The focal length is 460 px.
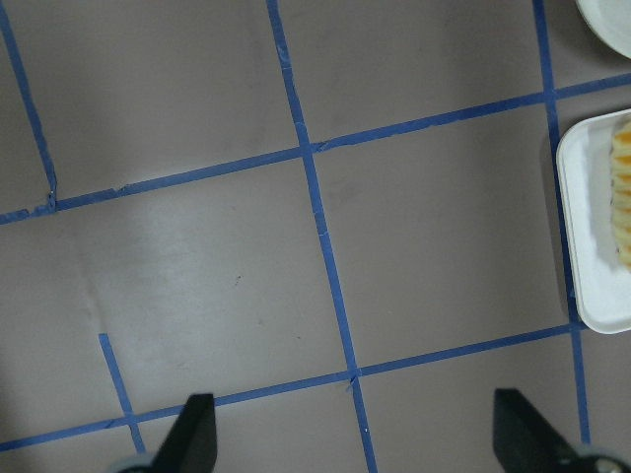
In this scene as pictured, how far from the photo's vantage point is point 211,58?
427 millimetres

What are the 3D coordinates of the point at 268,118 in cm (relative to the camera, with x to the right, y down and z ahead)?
(-4.7, -11.3, 43.8)

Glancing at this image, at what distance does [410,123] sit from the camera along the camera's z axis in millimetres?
440

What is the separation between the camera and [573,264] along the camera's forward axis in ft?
1.516

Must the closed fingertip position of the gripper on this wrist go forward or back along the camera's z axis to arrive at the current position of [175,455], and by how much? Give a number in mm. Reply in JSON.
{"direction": "back", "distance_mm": 50}

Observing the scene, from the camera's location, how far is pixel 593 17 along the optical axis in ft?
1.343

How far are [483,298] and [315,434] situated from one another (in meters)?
0.233

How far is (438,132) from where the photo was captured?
0.442 meters

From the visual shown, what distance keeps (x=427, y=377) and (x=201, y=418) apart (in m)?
0.404

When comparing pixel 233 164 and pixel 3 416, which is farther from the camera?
pixel 3 416

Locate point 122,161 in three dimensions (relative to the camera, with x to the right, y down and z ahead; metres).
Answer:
(-0.188, -0.073, 0.443)

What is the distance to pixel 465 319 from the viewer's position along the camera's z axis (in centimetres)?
48.0

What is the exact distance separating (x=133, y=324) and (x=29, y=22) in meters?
0.304

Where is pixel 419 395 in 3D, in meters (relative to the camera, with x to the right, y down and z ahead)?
(0.110, 0.172, 0.496)

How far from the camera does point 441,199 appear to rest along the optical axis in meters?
0.455

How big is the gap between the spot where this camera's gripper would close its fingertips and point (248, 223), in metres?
0.315

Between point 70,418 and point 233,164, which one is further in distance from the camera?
point 70,418

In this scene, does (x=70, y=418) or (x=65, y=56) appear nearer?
(x=65, y=56)

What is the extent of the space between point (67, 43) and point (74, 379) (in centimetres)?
33.8

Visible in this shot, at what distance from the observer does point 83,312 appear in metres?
0.472

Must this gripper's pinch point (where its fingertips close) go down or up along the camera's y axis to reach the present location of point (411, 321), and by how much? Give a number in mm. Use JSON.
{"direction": "down", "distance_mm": 31}

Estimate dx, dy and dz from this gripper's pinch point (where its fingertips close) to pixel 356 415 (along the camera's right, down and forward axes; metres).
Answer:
(0.030, 0.137, 0.339)

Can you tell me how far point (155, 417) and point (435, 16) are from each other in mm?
495

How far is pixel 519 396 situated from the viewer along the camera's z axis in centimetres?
13.7

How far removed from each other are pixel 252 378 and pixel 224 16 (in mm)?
361
